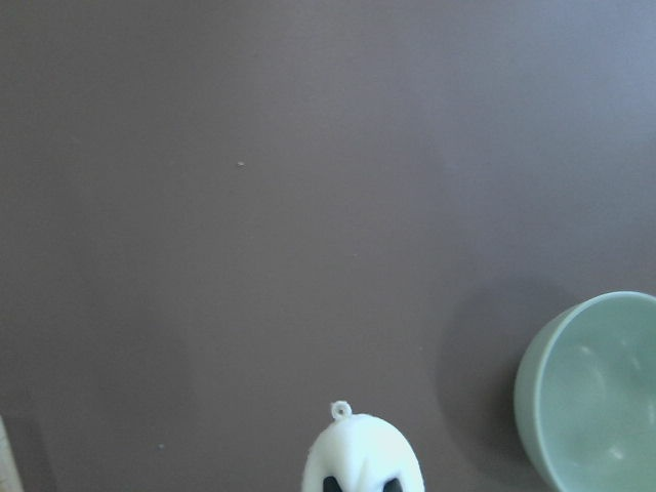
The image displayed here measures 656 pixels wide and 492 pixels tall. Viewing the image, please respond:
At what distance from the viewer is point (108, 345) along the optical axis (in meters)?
0.262

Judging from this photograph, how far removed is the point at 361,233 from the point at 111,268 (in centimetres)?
15.0

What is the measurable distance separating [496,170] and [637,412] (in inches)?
7.20

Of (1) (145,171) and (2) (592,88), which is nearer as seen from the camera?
(1) (145,171)

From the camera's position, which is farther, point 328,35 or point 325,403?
point 328,35

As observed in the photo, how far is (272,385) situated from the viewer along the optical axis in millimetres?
275

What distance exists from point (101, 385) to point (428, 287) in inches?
7.85

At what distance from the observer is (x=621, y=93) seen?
369 millimetres

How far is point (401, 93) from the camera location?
330mm

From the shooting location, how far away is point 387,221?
31.0cm

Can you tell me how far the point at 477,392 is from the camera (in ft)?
0.983

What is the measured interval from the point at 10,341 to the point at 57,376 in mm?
31

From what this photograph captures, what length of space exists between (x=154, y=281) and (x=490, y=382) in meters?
0.215

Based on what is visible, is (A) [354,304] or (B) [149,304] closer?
(B) [149,304]

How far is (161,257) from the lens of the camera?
27.7 centimetres

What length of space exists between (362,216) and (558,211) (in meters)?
0.144

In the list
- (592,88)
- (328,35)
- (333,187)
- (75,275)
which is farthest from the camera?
(592,88)

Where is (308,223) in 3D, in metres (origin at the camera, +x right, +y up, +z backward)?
(-0.013, 0.016, -0.299)

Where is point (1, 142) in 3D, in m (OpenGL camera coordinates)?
(-0.187, 0.061, -0.272)

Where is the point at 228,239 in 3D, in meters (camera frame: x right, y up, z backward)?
(-0.060, 0.006, -0.287)

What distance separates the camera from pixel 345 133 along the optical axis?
1.036ft

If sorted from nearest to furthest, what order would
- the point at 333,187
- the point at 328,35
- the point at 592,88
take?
the point at 333,187, the point at 328,35, the point at 592,88

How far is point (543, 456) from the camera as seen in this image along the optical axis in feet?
0.823
